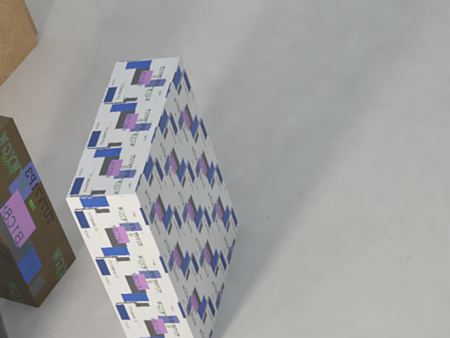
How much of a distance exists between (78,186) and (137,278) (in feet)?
0.33

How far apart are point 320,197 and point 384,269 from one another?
124 mm

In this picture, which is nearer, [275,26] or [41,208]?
[41,208]

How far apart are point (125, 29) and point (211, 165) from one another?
0.41 meters

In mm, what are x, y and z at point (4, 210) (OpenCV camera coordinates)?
(-202, 38, 1399)

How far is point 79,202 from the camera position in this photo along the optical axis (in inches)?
48.91

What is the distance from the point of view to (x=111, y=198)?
123.2 centimetres

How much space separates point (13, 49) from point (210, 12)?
0.23m

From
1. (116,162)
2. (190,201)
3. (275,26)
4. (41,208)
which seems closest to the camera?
(116,162)

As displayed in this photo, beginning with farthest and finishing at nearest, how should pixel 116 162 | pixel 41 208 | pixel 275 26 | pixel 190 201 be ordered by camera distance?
pixel 275 26, pixel 41 208, pixel 190 201, pixel 116 162

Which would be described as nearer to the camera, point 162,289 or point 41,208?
point 162,289

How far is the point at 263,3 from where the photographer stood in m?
1.75

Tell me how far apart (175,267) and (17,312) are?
0.781 feet

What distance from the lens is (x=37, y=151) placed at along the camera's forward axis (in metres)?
1.65

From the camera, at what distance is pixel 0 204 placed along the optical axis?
139.2cm

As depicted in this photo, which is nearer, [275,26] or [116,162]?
[116,162]

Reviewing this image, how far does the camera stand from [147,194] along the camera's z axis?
4.091 ft

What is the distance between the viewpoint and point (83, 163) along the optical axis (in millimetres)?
1269

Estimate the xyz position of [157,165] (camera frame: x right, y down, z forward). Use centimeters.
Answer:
(-5.7, -0.3, 127.3)

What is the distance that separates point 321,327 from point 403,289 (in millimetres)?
82

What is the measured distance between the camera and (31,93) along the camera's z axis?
173.1 centimetres

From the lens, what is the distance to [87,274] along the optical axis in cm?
148.6

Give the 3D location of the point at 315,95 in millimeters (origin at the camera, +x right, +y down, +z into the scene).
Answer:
(95, -77, 1600)
